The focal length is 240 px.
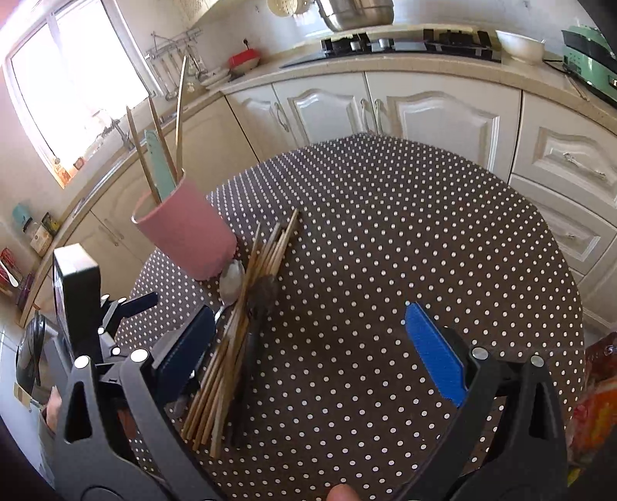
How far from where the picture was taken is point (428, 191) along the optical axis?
0.800 feet

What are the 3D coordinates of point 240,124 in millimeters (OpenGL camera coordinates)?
(-372, 604, -1143)

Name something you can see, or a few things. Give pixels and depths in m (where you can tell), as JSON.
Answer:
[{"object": "white bowl", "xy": [521, 46]}, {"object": "pink cup", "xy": [185, 231], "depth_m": 0.216}, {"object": "green appliance", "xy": [590, 50]}, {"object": "dark utensil", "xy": [262, 293], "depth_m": 0.214}, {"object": "bright window", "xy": [77, 85]}, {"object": "polka-dot table", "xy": [386, 231], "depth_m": 0.228}]

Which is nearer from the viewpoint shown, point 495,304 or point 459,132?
point 495,304

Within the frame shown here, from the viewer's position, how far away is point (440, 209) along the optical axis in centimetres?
22.3

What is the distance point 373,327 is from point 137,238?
3.905 ft

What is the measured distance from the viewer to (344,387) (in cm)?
14.8

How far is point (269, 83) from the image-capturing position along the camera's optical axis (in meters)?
0.766

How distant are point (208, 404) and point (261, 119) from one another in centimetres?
109.5

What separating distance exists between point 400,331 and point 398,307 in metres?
0.021

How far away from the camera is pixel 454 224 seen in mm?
206

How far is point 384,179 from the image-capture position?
11.00 inches

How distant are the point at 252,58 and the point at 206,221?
1.643 metres

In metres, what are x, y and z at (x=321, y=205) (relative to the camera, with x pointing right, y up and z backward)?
(0.013, 0.037, -0.280)

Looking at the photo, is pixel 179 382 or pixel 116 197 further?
pixel 116 197

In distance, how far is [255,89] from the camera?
2.765ft

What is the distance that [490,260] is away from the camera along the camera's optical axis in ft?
0.548

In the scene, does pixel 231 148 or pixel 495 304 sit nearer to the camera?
pixel 495 304
